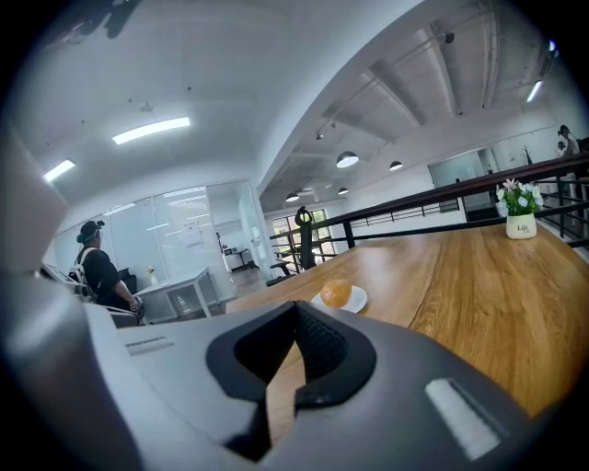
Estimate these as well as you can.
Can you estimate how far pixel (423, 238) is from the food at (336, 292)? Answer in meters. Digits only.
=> 0.62
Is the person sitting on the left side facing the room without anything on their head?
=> No, they have headwear on.
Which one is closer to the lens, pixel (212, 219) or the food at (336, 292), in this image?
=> food at (336, 292)
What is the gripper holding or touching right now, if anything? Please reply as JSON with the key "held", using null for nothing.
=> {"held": null}
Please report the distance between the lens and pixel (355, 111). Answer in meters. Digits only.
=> 2.77
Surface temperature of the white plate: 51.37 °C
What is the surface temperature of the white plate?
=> The surface temperature of the white plate is 51.37 °C.
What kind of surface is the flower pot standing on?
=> It is standing on a wooden tabletop with a visible grain.
